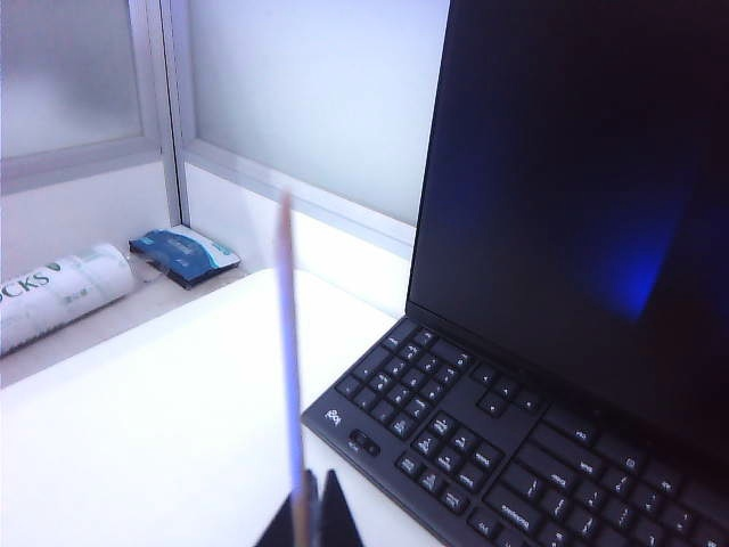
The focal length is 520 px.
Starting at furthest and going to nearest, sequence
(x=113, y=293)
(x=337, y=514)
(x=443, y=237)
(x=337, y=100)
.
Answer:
(x=113, y=293) > (x=337, y=100) > (x=443, y=237) > (x=337, y=514)

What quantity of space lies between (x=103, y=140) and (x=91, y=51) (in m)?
0.108

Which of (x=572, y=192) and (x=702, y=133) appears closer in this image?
(x=702, y=133)

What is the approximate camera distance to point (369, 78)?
0.518 m

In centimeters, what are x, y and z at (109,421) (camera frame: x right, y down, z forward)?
(-21.0, 12.0, 41.8)

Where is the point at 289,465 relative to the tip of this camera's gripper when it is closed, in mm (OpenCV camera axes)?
(-53, 111, 301)

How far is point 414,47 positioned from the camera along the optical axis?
1.561 ft

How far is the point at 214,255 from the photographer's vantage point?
2.408 ft

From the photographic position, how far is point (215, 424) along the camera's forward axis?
0.425 m

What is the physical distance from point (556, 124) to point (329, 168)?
32.0 centimetres

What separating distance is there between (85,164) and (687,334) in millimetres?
671

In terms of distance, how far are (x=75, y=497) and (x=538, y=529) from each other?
313mm

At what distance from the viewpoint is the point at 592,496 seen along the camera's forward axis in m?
0.349

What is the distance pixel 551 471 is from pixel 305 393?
212 mm

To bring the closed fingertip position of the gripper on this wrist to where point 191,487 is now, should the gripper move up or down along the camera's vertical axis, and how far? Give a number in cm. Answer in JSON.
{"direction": "down", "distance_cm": 11.7}

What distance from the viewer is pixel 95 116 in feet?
2.161

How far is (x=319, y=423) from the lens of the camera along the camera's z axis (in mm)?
420

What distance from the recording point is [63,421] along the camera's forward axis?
41.4 centimetres

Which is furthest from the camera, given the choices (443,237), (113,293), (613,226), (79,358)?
(113,293)

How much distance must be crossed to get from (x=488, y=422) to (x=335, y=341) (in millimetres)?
189

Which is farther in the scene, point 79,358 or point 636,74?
point 79,358

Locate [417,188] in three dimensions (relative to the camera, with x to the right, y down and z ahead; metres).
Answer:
(0.047, -0.085, 0.529)

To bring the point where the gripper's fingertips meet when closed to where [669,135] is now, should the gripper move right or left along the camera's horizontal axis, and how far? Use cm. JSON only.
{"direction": "right", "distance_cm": 17.0}

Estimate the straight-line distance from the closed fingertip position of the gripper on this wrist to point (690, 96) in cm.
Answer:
27.6

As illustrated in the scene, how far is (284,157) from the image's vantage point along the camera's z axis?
0.635 meters

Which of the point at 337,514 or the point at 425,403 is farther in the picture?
the point at 425,403

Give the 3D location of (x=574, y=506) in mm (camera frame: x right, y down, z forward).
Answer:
(135, 156, 346)
